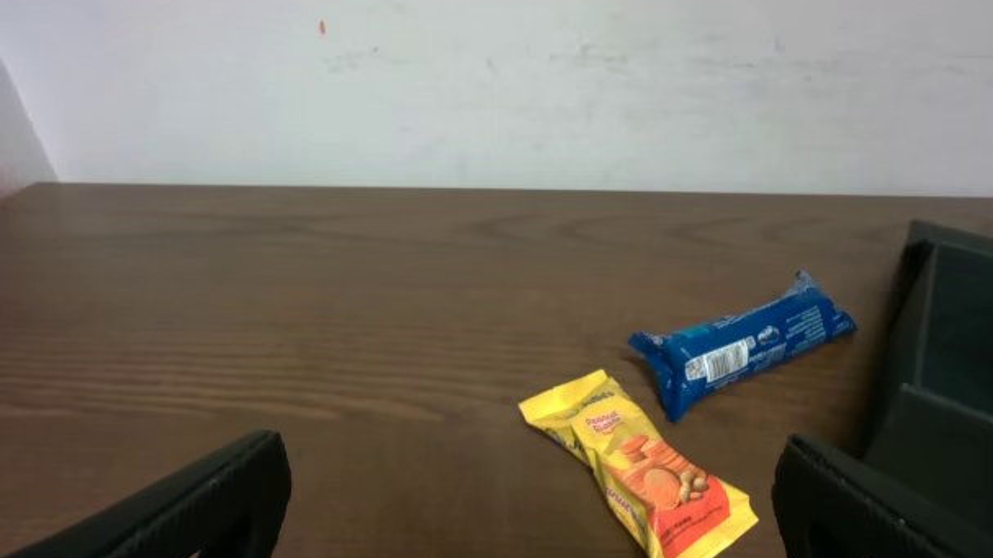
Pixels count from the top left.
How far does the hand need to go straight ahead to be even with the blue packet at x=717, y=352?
19.1 cm
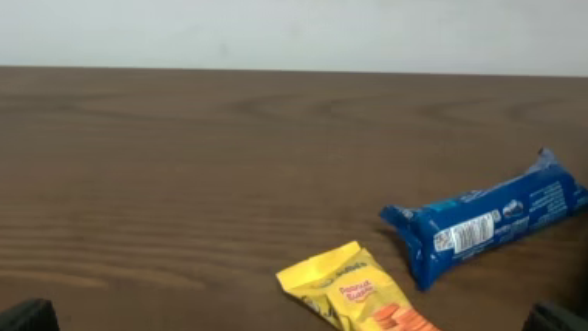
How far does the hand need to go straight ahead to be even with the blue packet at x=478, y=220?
20.2 cm
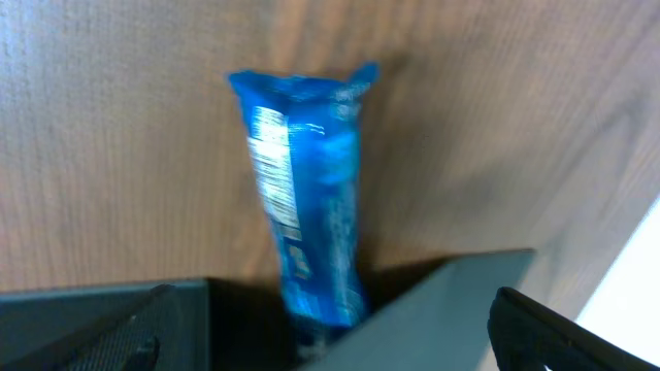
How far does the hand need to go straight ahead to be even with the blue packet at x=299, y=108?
5.1 cm
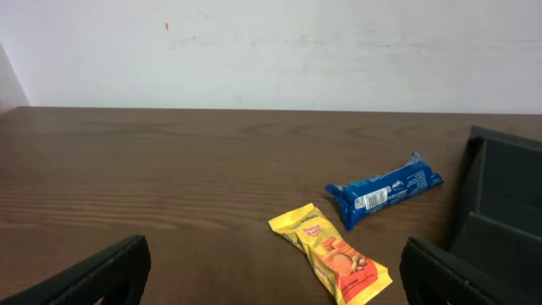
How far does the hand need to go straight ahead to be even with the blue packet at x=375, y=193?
19.4 cm
